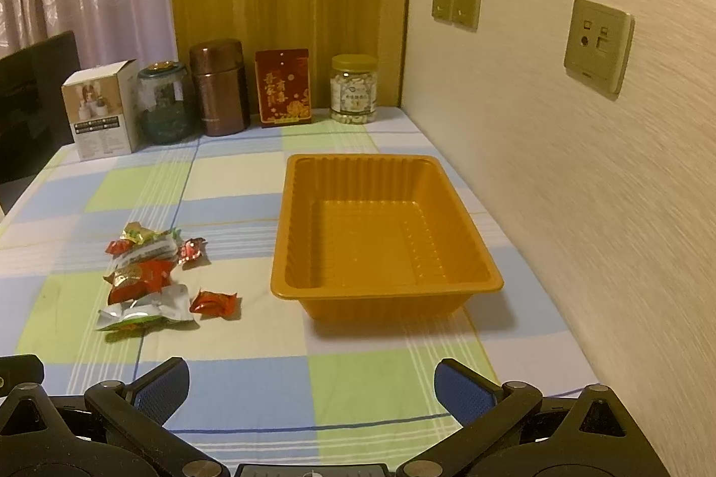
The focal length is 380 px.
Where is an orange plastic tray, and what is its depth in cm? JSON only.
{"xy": [378, 237], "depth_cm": 47.0}
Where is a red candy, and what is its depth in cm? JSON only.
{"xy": [207, 303], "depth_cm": 38.0}
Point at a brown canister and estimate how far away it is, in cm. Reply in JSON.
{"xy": [216, 62], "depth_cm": 62.8}
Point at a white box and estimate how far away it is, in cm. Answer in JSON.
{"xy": [99, 96], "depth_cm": 59.5}
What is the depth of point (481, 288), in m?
0.312
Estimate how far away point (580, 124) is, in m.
0.297
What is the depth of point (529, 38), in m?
0.337
